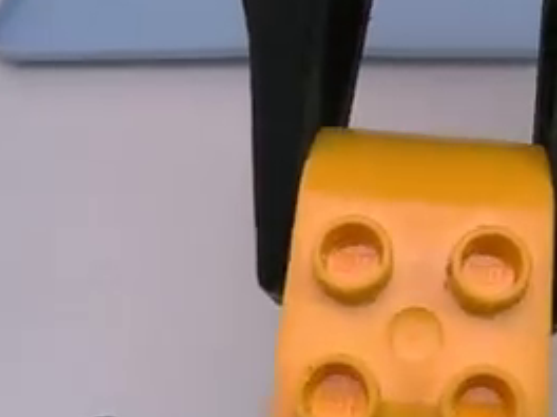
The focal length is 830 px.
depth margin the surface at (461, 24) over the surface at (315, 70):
383mm
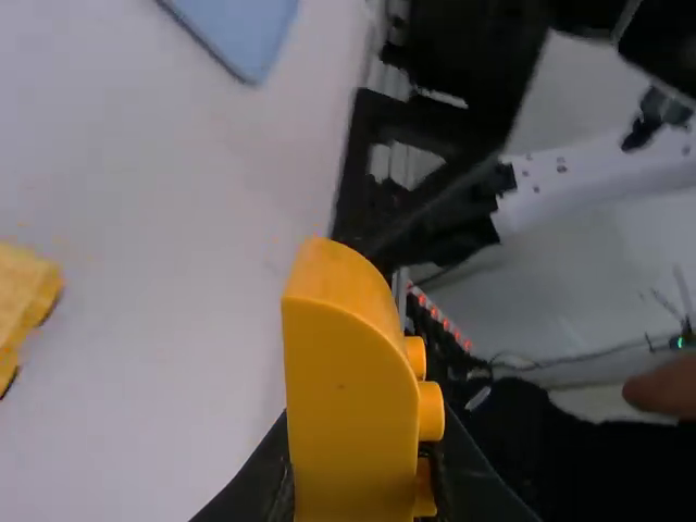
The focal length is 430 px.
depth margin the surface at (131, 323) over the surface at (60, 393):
45mm
